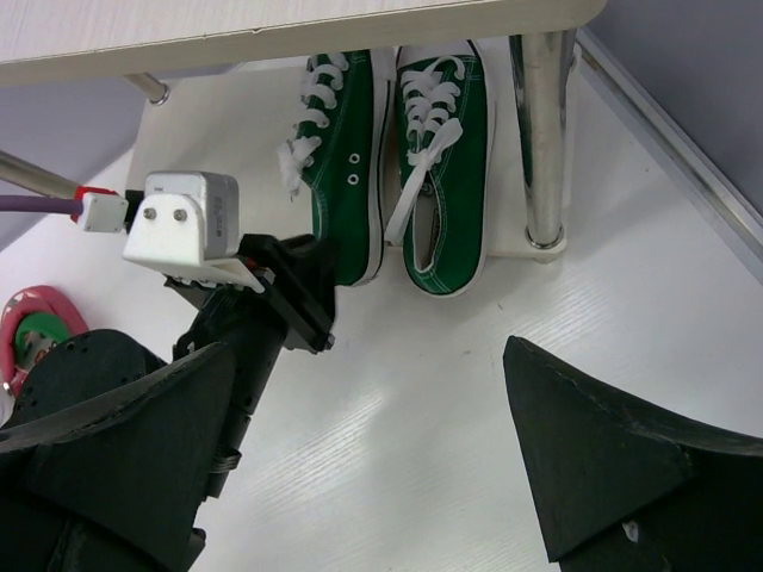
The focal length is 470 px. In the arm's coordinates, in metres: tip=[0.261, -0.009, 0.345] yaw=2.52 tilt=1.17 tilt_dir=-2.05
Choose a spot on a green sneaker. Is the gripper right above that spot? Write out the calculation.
Green sneaker: pixel (332, 157)
Where the gripper would land: (493, 395)
Gap right in the image ≈ -0.098 m
Gap up in the image ≈ 0.186 m
Image right, in the arm's axes = (cos(yaw), sin(yaw)) = (cos(2.52), sin(2.52)) = (-0.813, 0.582)
Image up, in the arm's axes = (-sin(yaw), cos(yaw)) = (-0.582, -0.813)
Move = gap right · image right + gap up · image up = -0.098 · (-0.813, 0.582) + 0.186 · (-0.582, -0.813) = (-0.029, -0.208) m
Goal = tip + move = (0.261, -0.009) + (-0.029, -0.208) = (0.232, -0.217) m
Distance to move = √((-0.029)² + (-0.208)²) = 0.210 m
Lined up (within 0.02 m)? 0.210 ≥ 0.02, so no
